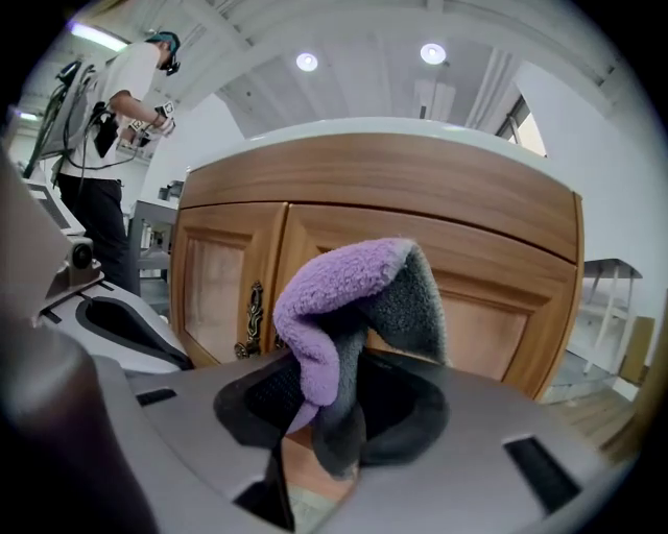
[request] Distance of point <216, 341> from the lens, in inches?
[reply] About 7 in from the camera.
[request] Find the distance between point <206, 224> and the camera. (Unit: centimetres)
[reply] Its depth is about 18 cm.
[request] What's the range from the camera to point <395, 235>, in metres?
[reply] Depth: 0.10 m.
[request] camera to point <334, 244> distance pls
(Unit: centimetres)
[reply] Close to 12 cm.
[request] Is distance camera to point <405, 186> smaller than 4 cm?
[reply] No.
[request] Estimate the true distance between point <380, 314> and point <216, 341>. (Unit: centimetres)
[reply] Around 24 cm.
